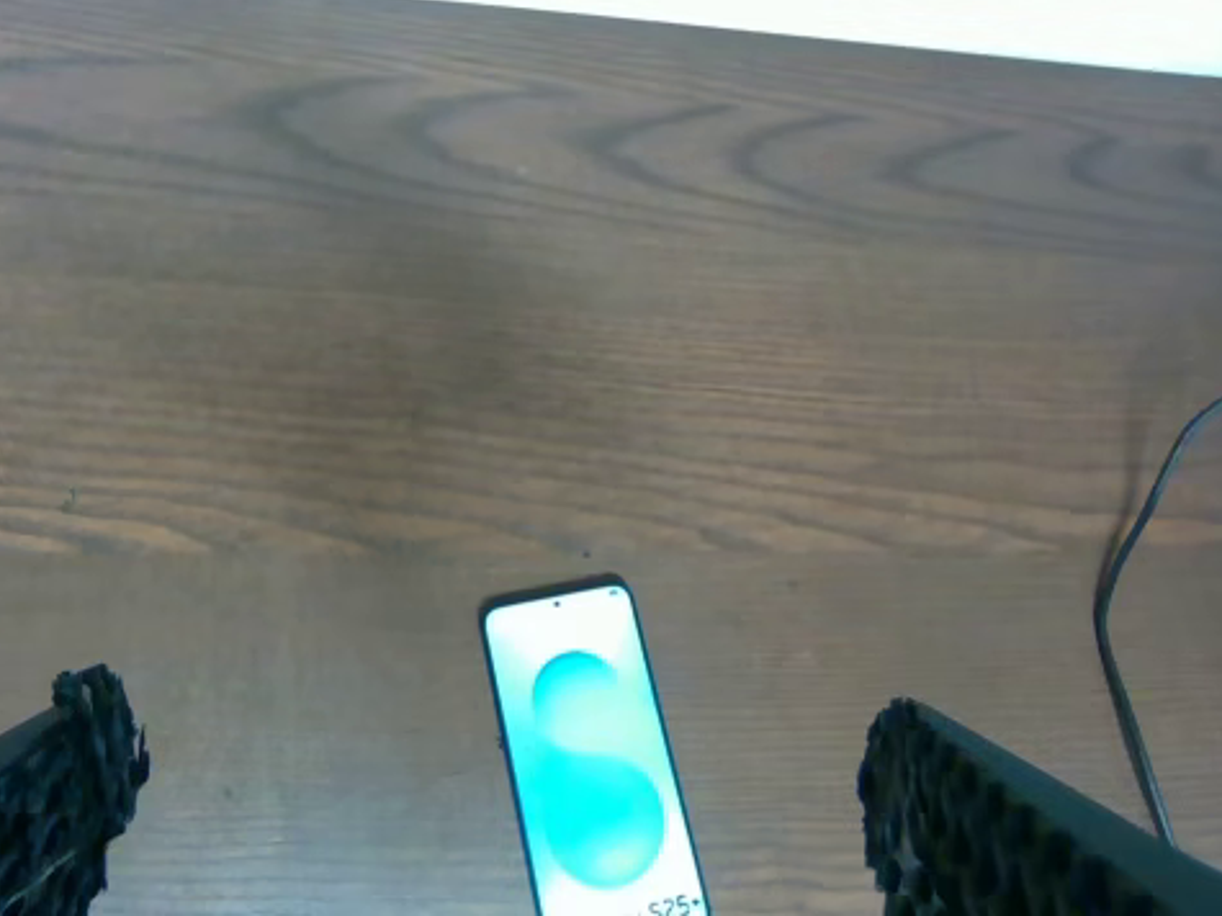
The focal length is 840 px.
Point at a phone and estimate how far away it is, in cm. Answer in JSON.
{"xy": [577, 701], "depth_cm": 38.6}
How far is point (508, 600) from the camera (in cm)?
40.5
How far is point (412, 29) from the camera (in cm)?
51.1
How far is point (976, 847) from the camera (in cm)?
8.1
